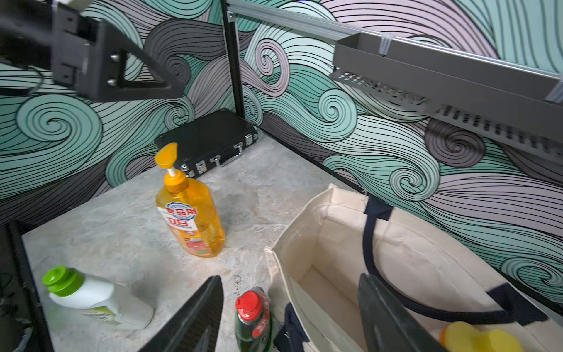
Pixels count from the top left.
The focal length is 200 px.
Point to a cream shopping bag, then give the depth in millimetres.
(332, 240), 370 mm

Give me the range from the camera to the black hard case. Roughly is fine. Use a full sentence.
Relative to the camera, the black hard case sits at a depth of 689 mm.

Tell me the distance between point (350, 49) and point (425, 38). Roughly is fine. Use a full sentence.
Point (350, 49) and point (425, 38) are 174 mm apart.

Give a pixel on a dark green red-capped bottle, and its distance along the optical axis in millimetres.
(252, 316), 241 mm

